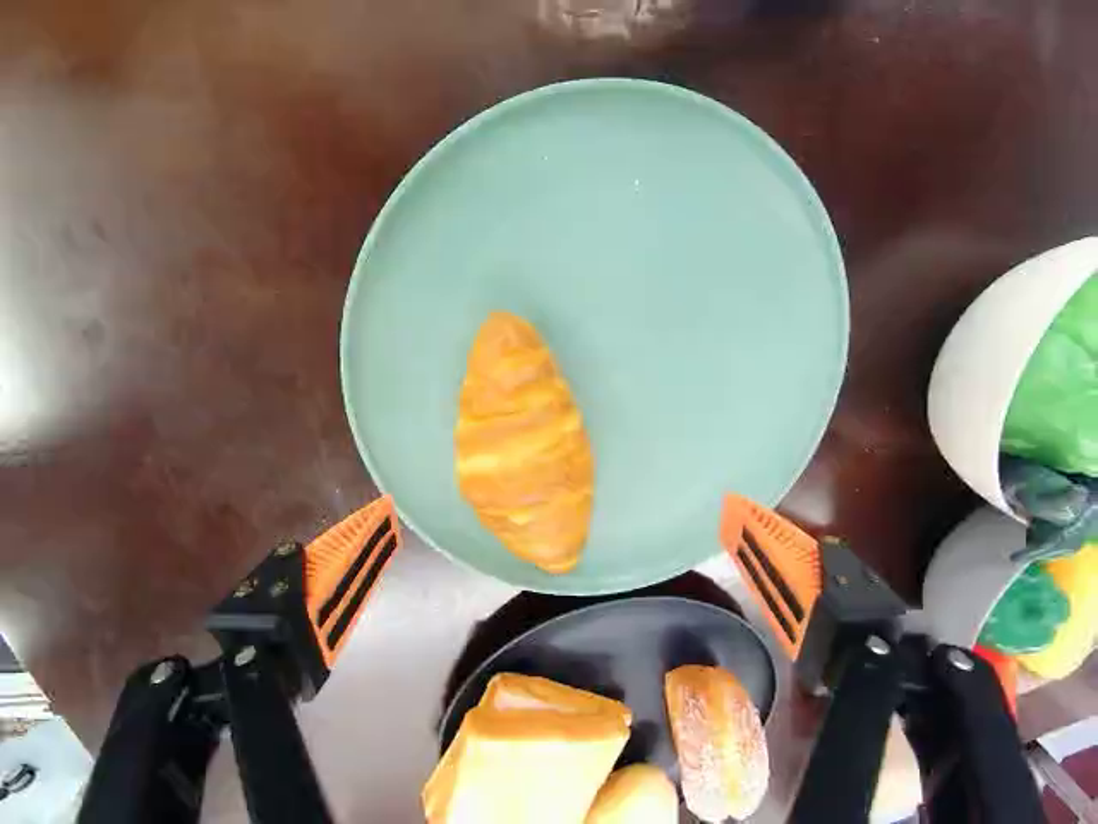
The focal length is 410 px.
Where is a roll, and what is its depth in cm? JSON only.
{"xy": [717, 742], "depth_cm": 26.4}
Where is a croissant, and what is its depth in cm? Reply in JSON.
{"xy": [522, 450], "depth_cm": 18.5}
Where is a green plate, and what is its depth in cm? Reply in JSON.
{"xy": [704, 328], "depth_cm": 21.6}
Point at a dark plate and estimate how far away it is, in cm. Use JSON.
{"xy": [606, 644], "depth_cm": 28.8}
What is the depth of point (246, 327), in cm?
18.2
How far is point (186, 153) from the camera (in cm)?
15.8
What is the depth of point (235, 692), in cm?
9.6
